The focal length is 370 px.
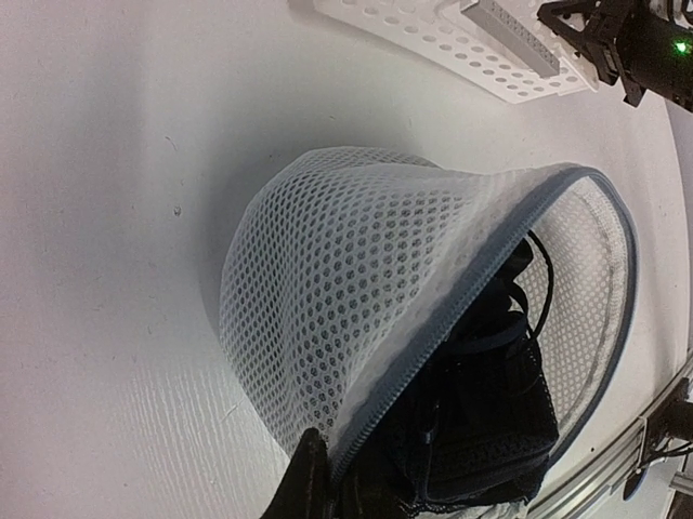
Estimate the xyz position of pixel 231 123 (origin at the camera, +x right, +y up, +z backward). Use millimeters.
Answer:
(-61, 75, -199)

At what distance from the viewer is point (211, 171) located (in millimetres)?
196

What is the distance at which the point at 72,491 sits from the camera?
0.156m

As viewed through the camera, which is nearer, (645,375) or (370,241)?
(370,241)

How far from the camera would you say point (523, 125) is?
0.926 ft

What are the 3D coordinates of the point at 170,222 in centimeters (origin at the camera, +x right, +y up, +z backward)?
(-9.1, 1.7, -18.7)

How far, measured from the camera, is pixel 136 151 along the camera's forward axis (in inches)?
7.11

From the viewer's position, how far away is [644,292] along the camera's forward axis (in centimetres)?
36.9

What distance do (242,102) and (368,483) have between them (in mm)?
203

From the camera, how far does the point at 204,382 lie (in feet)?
0.627

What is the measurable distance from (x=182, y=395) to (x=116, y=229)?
0.325 feet

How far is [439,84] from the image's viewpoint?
9.88 inches

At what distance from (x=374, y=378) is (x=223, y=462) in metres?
0.172

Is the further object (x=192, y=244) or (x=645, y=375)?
(x=645, y=375)

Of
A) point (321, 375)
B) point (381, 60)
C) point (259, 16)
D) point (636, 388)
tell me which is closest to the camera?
point (321, 375)

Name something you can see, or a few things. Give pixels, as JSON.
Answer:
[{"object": "white mesh wall", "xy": [347, 292]}]

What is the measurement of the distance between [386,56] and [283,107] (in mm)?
89

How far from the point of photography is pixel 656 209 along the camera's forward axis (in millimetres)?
389
